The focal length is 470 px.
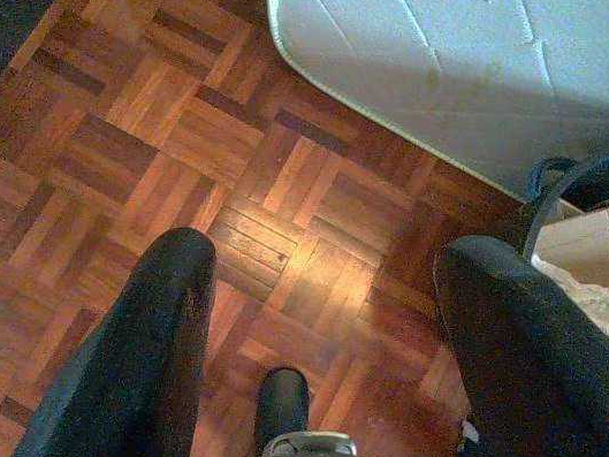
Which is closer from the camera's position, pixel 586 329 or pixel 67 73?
pixel 586 329

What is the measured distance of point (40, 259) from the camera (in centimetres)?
64.7

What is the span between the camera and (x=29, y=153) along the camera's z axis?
67.1cm

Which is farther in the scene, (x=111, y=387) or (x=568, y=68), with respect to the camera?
(x=568, y=68)

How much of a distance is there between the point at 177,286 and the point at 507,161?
63.3cm

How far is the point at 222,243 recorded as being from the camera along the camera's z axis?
0.666m

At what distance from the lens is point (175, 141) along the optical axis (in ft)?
2.255

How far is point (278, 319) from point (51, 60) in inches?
20.38

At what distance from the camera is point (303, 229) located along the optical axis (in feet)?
2.229

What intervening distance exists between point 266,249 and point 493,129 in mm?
338

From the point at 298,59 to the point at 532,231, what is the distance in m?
0.403

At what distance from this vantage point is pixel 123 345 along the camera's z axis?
0.062 m

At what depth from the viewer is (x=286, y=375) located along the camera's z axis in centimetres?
62.9

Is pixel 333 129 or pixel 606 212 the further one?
pixel 333 129

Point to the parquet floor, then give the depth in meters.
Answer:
(97, 128), 0.683 meters

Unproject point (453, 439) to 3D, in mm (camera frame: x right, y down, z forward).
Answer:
(205, 291, 644)

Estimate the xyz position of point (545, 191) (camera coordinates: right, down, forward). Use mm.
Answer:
(225, -34, 440)

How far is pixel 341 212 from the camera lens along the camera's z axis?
68.8 cm
